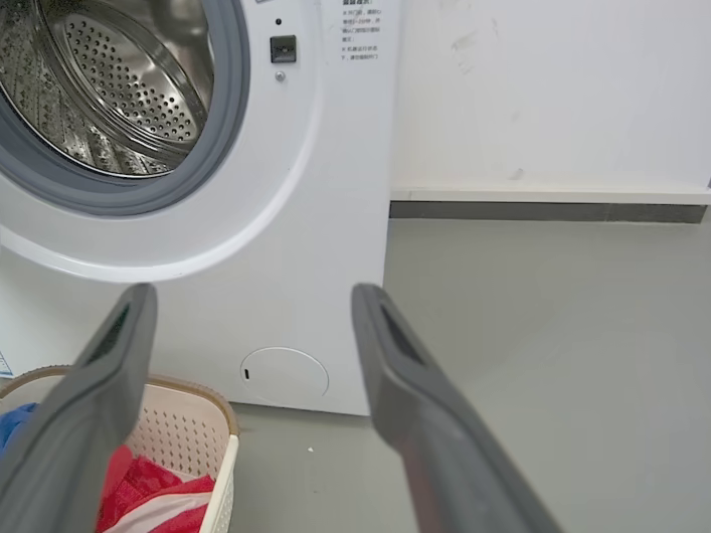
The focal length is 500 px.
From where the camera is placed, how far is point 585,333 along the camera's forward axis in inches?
34.69

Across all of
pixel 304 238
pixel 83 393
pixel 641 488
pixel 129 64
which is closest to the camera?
pixel 83 393

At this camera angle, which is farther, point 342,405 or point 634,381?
point 634,381

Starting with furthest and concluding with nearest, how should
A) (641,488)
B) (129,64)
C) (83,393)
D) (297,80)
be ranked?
(129,64) > (641,488) > (297,80) > (83,393)

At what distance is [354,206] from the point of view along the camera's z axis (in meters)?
0.496

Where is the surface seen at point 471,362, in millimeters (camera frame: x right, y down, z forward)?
(171, 147, 818)

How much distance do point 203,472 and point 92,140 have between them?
579mm

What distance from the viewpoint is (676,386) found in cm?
79.5

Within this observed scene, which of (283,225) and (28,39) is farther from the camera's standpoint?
(28,39)

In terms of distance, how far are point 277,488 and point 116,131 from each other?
661 millimetres

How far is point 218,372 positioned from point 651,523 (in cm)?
52.6

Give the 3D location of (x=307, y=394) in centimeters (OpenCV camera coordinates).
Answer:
(-6.4, 16.8, 65.8)

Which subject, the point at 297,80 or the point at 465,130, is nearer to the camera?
the point at 297,80

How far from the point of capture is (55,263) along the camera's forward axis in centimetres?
55.0

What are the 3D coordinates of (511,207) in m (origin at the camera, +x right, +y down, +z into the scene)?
(0.323, -0.127, 1.161)

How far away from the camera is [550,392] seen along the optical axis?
0.775 metres

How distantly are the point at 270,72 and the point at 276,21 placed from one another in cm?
4.3

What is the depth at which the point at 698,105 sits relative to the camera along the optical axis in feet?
3.422

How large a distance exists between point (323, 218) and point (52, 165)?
333 mm

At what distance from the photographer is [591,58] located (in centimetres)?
99.6

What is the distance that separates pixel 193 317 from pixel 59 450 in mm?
539

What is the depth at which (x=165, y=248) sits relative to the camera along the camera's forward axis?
21.57 inches

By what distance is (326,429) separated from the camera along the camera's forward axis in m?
0.692
